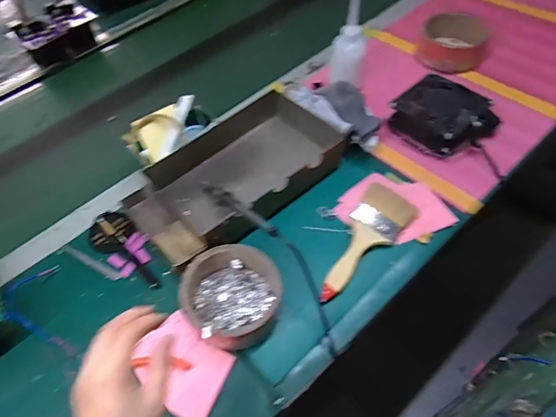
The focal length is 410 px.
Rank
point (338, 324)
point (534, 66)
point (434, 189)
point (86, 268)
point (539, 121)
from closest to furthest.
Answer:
point (338, 324) < point (86, 268) < point (434, 189) < point (539, 121) < point (534, 66)

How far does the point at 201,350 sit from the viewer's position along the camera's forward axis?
19.37 inches

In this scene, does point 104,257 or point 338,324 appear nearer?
point 338,324

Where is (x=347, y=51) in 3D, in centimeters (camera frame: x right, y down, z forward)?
(11.8, -27.0, 71.5)

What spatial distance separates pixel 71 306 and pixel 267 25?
734 mm

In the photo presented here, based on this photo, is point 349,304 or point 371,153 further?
point 371,153

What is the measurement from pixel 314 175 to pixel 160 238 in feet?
0.794

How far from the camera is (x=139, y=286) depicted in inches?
21.93

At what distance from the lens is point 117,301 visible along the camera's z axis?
1.790ft

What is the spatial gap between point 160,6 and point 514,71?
2.724 ft

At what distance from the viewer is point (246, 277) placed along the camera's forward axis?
55.5cm

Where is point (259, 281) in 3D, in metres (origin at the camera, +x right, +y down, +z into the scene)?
(-0.027, 0.099, 0.556)

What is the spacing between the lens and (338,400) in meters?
1.250

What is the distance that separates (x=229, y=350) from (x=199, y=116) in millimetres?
390

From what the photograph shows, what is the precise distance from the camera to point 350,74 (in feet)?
2.420

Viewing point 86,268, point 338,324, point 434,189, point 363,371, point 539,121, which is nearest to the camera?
point 338,324

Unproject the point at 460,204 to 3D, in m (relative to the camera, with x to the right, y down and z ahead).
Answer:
(0.267, -0.006, 0.625)

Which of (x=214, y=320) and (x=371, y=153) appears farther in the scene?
(x=371, y=153)

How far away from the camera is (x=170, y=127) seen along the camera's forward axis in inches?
25.42

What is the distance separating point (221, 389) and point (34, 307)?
0.284 meters

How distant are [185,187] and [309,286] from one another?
0.279 metres

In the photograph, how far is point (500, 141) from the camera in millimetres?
680

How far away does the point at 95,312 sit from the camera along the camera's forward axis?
0.534m
